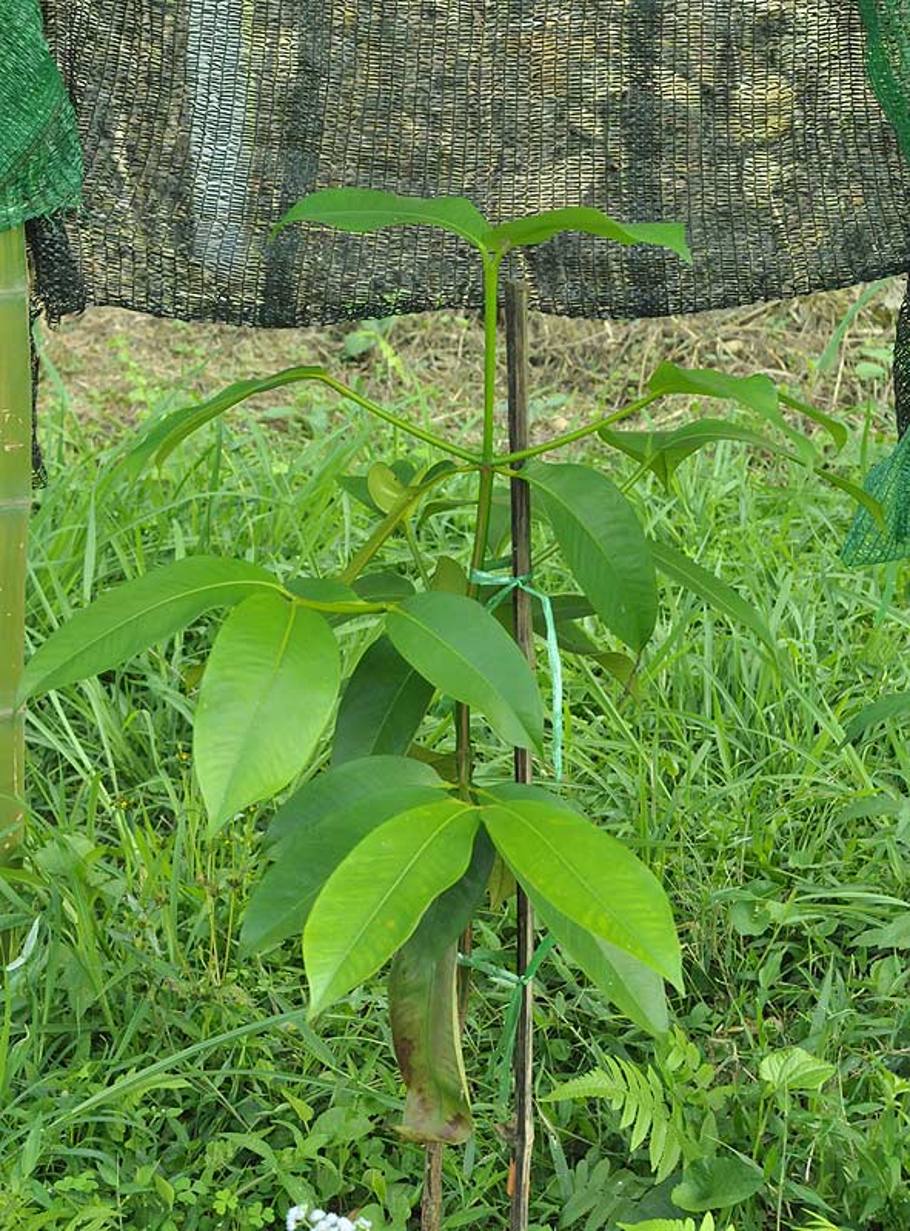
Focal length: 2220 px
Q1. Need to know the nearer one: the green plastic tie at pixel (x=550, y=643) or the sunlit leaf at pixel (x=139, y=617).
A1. sunlit leaf

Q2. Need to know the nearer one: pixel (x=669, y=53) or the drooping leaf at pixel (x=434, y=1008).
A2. drooping leaf at pixel (x=434, y=1008)

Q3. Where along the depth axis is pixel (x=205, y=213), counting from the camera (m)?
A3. 2.499

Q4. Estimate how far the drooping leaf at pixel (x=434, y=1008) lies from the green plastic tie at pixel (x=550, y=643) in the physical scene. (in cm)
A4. 31.3

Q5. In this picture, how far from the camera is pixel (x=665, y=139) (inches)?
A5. 97.2

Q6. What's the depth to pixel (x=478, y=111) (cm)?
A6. 246.5

